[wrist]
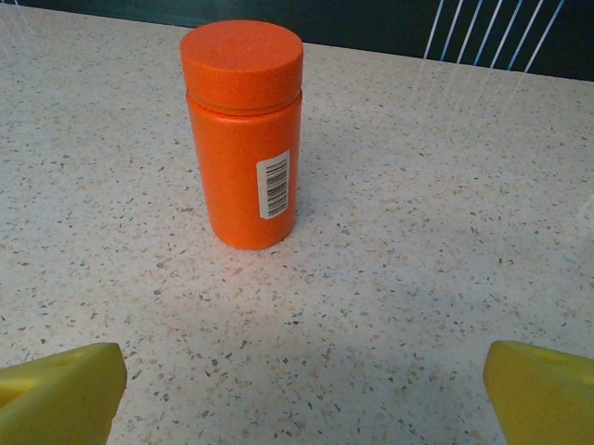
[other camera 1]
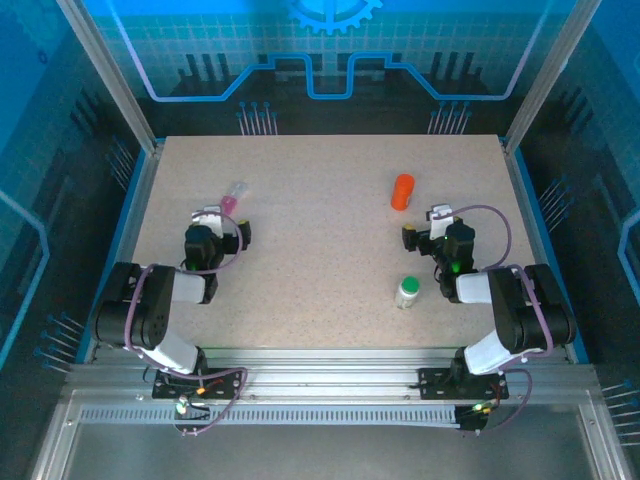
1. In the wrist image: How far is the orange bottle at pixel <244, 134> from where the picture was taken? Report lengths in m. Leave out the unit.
0.152
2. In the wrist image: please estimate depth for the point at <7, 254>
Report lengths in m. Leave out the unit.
0.202
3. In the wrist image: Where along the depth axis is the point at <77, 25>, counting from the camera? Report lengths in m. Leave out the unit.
0.416
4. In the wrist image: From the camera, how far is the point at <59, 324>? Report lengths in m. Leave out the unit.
0.176
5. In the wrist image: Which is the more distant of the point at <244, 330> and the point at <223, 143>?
point at <244, 330>
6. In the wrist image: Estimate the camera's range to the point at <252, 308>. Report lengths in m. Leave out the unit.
0.188
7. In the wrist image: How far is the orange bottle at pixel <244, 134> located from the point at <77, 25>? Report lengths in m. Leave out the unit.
0.403
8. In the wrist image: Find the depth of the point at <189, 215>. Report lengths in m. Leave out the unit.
0.229
